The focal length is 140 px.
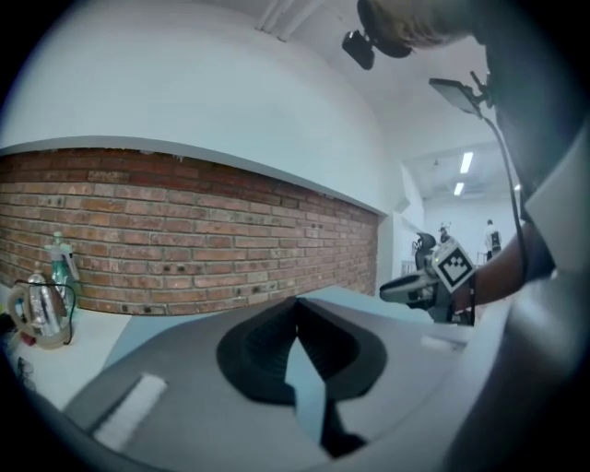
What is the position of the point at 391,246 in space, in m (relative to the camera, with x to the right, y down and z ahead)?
(1.108, 0.156, 1.433)

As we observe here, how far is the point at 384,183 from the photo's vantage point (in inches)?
55.86

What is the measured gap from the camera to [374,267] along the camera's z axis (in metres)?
1.491

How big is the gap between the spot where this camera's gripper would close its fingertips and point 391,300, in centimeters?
23.5

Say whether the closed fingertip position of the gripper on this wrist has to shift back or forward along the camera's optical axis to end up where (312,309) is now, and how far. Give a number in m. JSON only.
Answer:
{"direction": "back", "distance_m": 0.022}

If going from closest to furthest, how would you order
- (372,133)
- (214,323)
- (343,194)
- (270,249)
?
(214,323) < (270,249) < (343,194) < (372,133)

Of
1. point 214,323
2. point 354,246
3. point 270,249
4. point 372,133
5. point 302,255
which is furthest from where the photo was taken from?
point 372,133

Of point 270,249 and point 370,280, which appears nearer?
point 270,249

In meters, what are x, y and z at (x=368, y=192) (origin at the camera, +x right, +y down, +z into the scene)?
(0.628, -0.354, 1.105)

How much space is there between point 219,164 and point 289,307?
0.664m

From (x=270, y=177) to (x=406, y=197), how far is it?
5.057 ft

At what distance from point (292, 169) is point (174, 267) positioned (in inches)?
25.85

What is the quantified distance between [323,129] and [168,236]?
3.300 ft

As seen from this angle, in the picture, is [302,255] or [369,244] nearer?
[302,255]

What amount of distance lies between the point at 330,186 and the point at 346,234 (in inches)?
18.91

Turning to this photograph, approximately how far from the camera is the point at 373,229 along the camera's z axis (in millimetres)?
1486

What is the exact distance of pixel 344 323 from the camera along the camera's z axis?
0.069 meters

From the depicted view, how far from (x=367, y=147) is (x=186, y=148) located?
4.774 ft

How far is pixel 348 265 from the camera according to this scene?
1.123 meters

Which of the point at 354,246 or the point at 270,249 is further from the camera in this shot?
the point at 354,246

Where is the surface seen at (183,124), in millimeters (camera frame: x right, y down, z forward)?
(-392, -381, 337)

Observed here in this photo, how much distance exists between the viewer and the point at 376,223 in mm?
1546

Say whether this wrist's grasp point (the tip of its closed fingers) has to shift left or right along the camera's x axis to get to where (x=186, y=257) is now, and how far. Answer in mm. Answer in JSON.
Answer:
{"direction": "left", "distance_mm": 437}

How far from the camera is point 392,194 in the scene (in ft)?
4.717

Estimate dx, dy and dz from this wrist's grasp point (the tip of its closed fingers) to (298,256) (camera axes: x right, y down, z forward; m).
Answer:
(0.008, 0.083, 0.692)

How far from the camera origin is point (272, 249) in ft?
2.304

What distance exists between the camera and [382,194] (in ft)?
4.361
